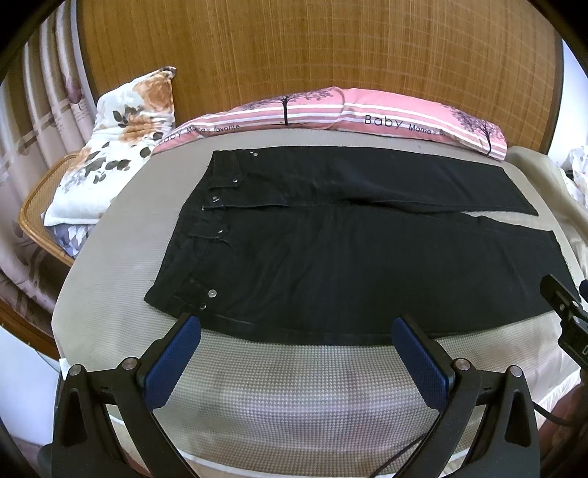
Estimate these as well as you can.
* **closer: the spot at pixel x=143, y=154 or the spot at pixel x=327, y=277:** the spot at pixel x=327, y=277
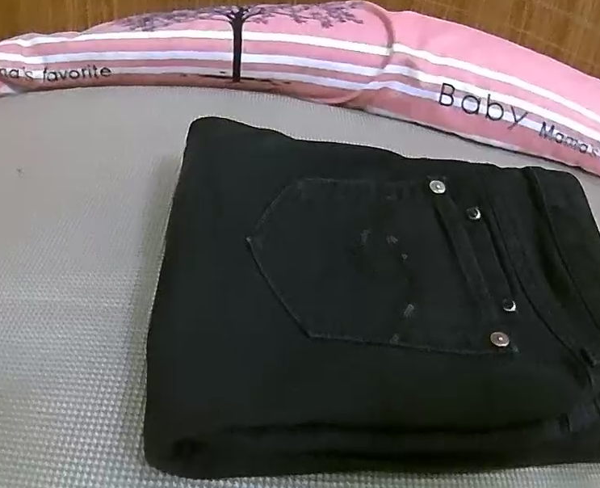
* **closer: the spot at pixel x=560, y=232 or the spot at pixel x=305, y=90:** the spot at pixel x=560, y=232
